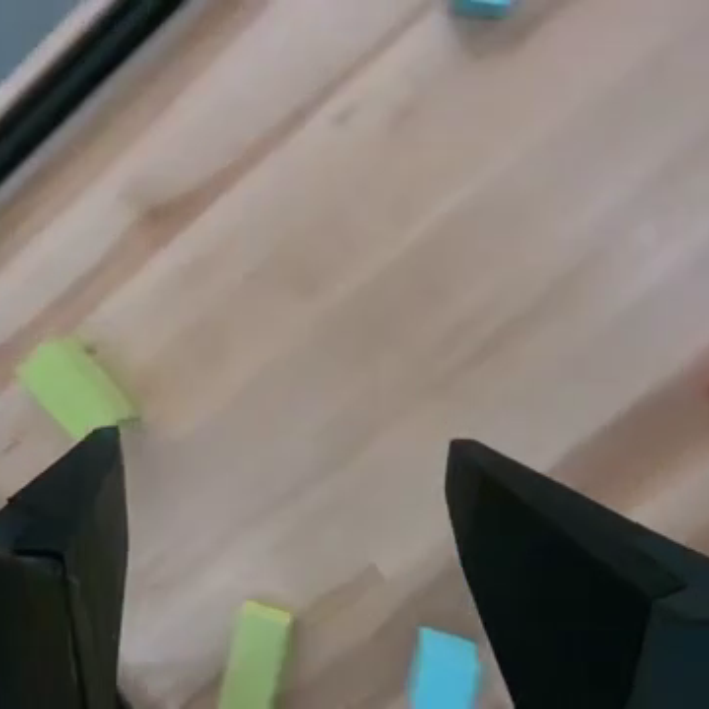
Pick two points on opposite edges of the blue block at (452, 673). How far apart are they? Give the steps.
Physical size ≈ 3.5 cm
Edges: (412, 667), (482, 679)
Apparent size = sqrt((482 - 412)^2 + (679 - 667)^2) = 71 px
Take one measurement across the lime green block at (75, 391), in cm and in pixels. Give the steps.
Physical size ≈ 3.4 cm
Edges: (52, 412), (100, 369)
Apparent size = sqrt((100 - 52)^2 + (412 - 369)^2) = 64 px
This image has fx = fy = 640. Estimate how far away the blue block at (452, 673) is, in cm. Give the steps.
Depth = focal length * physical size / apparent size = 640 * 3.5 / 71 = 31.5 cm
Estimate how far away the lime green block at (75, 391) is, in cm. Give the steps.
Depth = focal length * physical size / apparent size = 640 * 3.4 / 64 = 34.0 cm
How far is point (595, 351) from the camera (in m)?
0.32
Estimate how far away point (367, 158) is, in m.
0.33
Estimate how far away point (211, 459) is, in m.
0.35
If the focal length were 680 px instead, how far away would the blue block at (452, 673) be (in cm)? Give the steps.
Depth = focal length * physical size / apparent size = 680 * 3.5 / 71 = 33.5 cm
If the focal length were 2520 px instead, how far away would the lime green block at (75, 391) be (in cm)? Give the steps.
Depth = focal length * physical size / apparent size = 2520 * 3.4 / 64 = 133.9 cm
